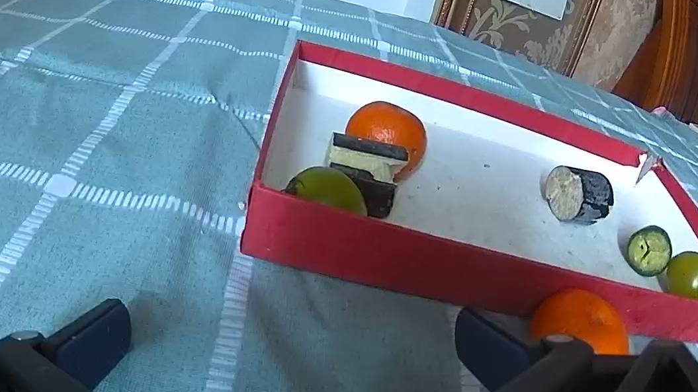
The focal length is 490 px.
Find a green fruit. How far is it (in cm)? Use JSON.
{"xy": [327, 186], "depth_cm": 19.3}
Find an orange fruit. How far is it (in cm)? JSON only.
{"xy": [378, 120], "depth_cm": 24.7}
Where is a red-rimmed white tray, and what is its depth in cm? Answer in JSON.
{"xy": [470, 174], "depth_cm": 29.5}
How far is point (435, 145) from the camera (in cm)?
31.5
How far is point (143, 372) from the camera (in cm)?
14.1
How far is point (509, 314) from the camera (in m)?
0.196
